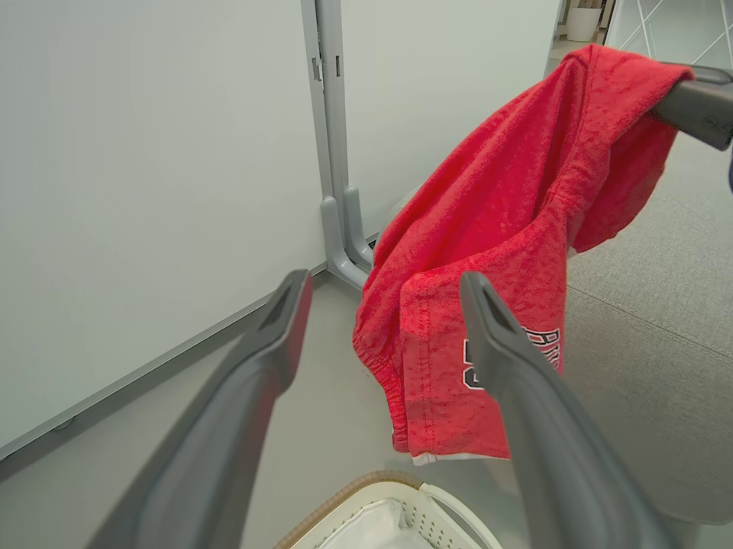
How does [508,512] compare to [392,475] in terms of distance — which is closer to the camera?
[392,475]

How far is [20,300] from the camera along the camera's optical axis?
19.60 inches

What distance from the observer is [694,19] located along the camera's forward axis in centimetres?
260.4

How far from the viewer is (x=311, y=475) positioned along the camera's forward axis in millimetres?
576

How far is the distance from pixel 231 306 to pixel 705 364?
745 millimetres

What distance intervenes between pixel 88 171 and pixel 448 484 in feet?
2.285

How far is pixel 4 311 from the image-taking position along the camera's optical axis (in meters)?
0.488

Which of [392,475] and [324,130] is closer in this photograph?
[392,475]

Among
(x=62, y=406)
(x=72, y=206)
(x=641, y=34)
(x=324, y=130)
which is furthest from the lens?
(x=641, y=34)

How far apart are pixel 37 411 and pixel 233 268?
388 millimetres

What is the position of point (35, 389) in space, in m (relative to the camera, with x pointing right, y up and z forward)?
(-0.512, -0.177, 0.552)

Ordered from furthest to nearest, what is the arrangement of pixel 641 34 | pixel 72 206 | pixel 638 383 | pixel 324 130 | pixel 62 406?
pixel 641 34 > pixel 324 130 > pixel 62 406 > pixel 72 206 > pixel 638 383

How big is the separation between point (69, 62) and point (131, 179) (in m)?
0.155

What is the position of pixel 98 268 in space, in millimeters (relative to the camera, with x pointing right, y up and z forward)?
(-404, 9, 556)

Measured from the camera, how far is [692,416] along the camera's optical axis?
34.8cm

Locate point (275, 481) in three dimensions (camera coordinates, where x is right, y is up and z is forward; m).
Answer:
(-0.144, -0.329, 0.570)

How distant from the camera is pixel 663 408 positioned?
14.36 inches

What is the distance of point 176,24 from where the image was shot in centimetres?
50.4

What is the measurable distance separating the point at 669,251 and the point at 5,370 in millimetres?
902

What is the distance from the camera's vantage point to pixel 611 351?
39.1 centimetres

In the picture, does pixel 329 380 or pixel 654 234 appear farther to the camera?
pixel 329 380

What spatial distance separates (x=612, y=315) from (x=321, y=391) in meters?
0.506

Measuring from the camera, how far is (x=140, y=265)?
0.599m
